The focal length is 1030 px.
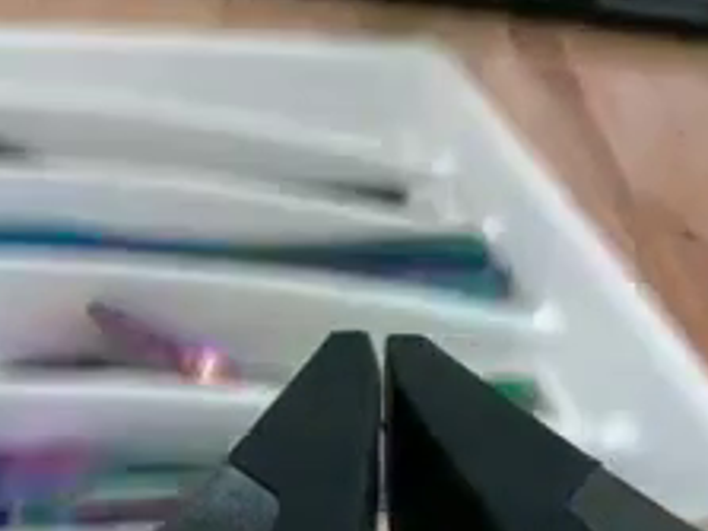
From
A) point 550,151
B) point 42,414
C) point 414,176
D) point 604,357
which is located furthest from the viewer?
point 550,151

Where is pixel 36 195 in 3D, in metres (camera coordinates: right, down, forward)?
(-0.114, -0.025, 0.360)

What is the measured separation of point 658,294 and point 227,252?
0.587ft

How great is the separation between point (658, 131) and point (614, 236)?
13.7 centimetres

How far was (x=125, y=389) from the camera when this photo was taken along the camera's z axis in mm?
270

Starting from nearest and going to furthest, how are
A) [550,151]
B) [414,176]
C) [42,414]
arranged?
1. [42,414]
2. [414,176]
3. [550,151]

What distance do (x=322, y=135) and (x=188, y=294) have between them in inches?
5.36

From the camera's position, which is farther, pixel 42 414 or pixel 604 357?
pixel 604 357

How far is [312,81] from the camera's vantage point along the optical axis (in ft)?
1.56

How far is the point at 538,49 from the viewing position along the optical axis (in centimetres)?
66.9

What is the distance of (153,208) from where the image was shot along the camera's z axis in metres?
0.37

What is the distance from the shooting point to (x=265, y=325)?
0.34m

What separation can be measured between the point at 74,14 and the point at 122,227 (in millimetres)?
298

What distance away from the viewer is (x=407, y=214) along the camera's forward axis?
1.435 ft

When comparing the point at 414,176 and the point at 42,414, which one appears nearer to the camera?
the point at 42,414

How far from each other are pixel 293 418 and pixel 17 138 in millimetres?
355

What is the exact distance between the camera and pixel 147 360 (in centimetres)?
30.3

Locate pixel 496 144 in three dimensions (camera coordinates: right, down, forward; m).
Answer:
(0.057, -0.049, 0.419)

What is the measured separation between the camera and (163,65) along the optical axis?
46.0 cm

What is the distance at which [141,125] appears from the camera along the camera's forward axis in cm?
41.9

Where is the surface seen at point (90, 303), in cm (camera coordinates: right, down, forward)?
(-8.2, 1.2, 31.5)
